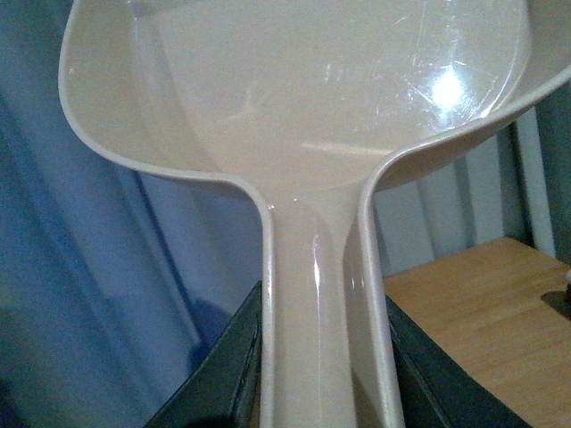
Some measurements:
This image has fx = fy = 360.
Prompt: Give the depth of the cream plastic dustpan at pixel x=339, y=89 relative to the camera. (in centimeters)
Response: 17.3

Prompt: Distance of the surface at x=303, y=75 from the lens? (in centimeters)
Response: 18.0

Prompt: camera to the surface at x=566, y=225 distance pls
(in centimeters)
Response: 62.4

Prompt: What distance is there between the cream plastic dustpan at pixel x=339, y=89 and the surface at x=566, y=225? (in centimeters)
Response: 65.7

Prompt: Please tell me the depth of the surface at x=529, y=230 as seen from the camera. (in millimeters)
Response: 703

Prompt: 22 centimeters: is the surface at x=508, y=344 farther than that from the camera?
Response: yes

